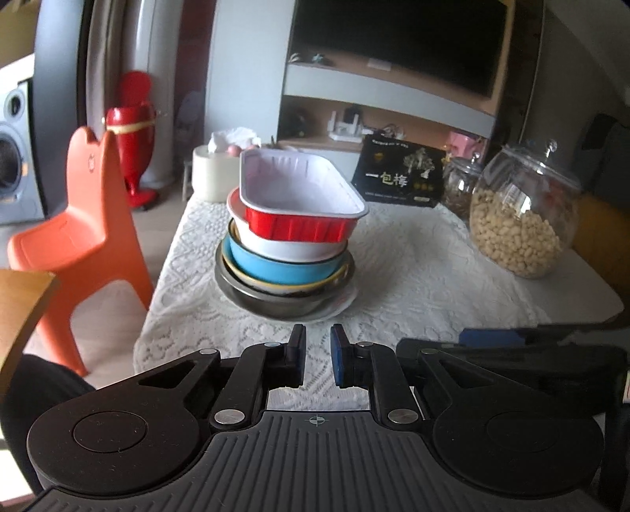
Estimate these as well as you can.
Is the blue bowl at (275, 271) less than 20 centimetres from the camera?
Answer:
Nope.
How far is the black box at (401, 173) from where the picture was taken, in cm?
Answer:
70.0 centimetres.
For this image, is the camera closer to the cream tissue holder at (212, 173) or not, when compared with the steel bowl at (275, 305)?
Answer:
Nope.
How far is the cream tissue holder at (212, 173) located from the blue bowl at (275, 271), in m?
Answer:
0.350 metres.
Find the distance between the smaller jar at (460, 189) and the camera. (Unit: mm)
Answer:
703 millimetres.
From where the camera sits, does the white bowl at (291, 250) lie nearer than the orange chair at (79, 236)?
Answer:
Yep.
